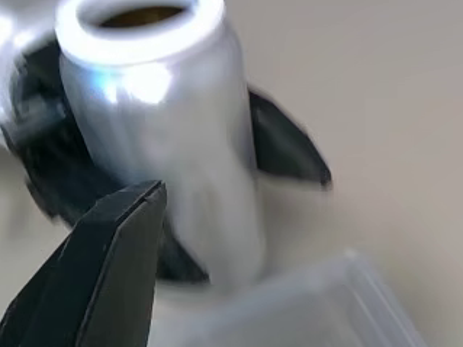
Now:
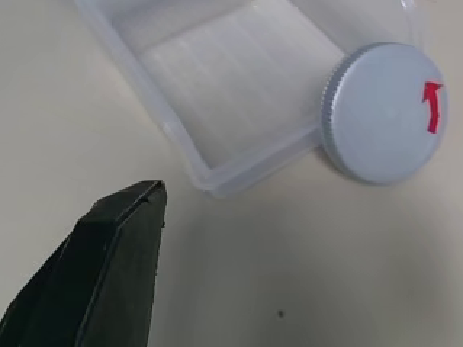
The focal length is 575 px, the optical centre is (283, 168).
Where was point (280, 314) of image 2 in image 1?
out of view
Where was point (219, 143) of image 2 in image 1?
out of view
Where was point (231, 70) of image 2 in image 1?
out of view
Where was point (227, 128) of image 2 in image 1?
out of view
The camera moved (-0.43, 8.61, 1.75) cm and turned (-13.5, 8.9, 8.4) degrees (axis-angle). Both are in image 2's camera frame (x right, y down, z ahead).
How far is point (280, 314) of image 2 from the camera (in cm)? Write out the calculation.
Same point in image 1: out of view, so can't triangulate
Depth by eye ≈ 19.8 cm
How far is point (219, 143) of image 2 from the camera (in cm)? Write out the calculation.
Same point in image 1: out of view, so can't triangulate
Depth by eye ≈ 23.8 cm
